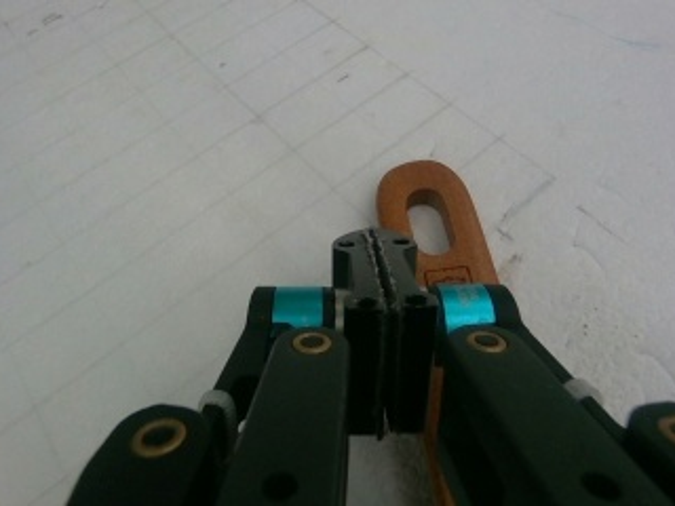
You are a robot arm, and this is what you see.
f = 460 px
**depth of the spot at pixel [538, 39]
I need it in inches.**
6.2 in.

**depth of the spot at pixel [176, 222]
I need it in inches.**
5.2 in.

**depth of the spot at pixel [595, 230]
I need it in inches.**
4.8 in.

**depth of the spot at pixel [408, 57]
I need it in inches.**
6.2 in.

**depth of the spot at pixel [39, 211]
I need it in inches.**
5.4 in.

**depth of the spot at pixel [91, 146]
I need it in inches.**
5.8 in.

